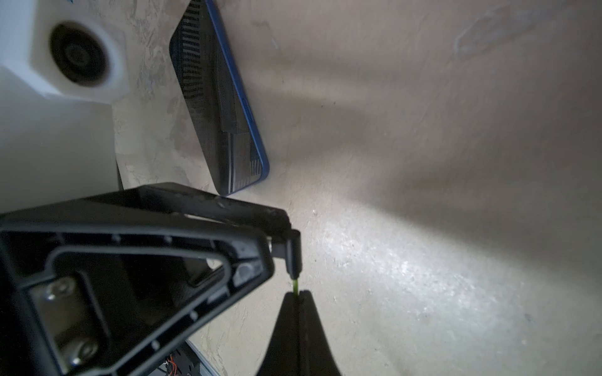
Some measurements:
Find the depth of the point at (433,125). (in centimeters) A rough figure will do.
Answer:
11 cm.
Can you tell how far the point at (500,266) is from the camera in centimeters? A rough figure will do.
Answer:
10 cm.
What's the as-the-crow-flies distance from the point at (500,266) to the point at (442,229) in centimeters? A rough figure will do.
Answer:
3 cm.
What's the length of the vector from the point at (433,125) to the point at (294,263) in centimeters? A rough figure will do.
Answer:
9 cm.
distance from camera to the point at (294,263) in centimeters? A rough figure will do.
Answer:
9 cm.
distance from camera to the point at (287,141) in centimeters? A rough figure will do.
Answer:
16 cm.
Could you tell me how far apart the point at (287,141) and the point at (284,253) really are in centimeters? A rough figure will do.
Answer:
9 cm.
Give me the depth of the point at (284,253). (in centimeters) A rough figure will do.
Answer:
9 cm.
